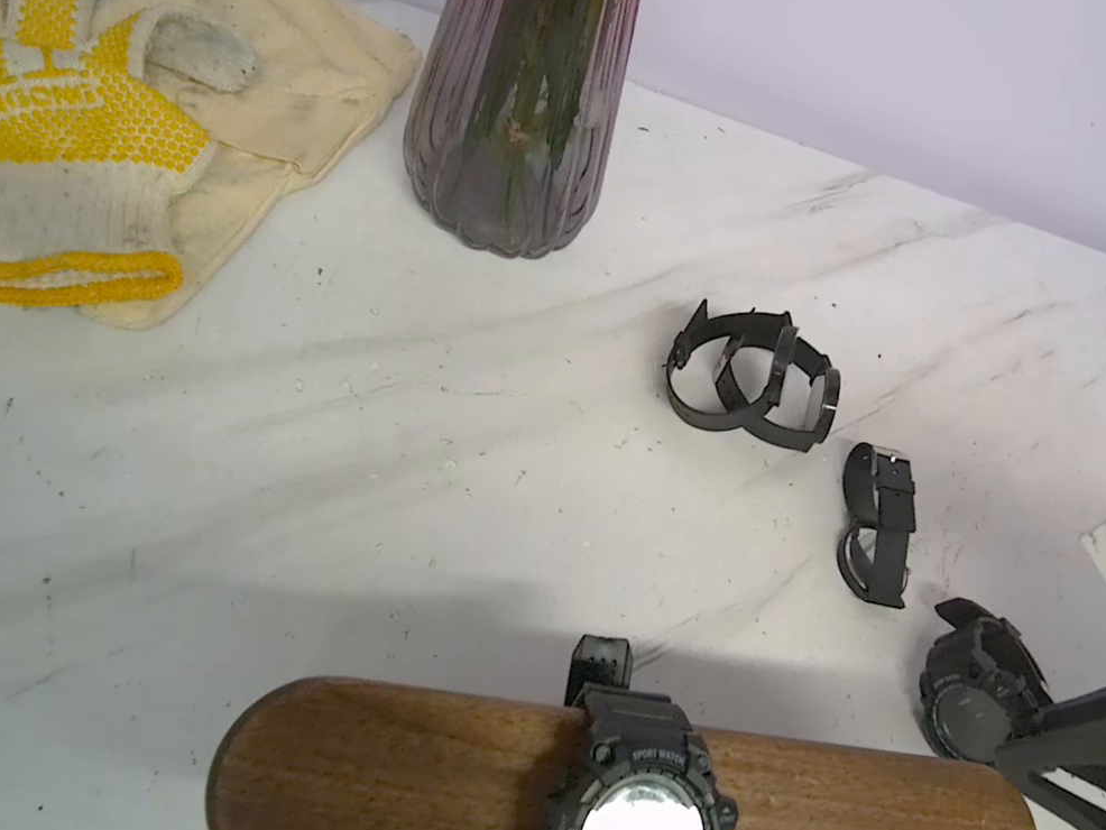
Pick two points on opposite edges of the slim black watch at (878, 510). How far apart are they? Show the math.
Real size: about 7.5 cm
Edge pixels: (872, 602), (882, 450)
Size in the image = sqrt((882 - 872)^2 + (602 - 450)^2) = 152 px
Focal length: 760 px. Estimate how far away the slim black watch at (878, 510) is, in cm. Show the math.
Depth = focal length * real size / size in the image = 760 * 7.5 / 152 = 37.5 cm
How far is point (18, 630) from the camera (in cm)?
24.4
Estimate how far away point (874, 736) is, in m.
0.357
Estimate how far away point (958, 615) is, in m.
0.391
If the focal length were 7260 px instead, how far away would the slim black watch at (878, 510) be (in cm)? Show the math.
Depth = focal length * real size / size in the image = 7260 * 7.5 / 152 = 358.2 cm
